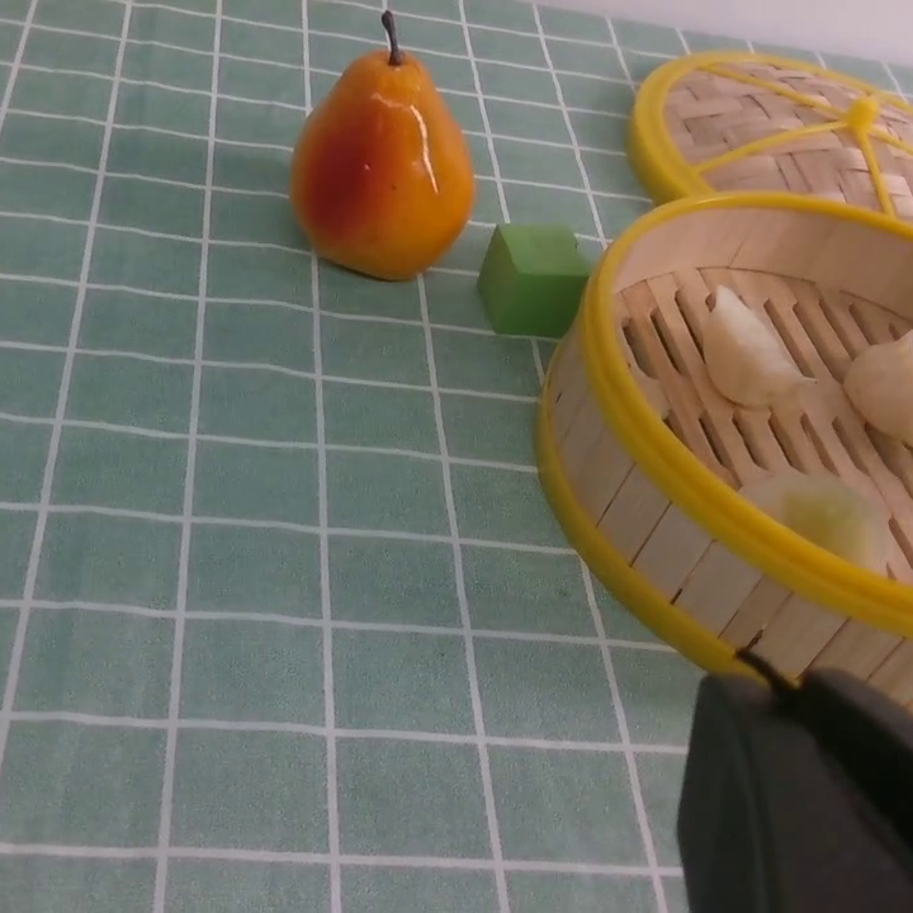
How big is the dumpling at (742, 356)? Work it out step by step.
Actual size: about 4.3 cm
Edges: (710, 312), (775, 401)
Apparent size = sqrt((775 - 710)^2 + (401 - 312)^2) = 110 px
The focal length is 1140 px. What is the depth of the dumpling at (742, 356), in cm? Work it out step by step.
Distance = focal length * actual size / apparent size = 1140 * 4.3 / 110 = 44.6 cm
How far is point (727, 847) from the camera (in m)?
0.102
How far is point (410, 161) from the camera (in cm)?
46.0
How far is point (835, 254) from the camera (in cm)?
50.2
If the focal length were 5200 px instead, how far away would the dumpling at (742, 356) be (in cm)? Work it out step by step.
Distance = focal length * actual size / apparent size = 5200 * 4.3 / 110 = 203.3 cm
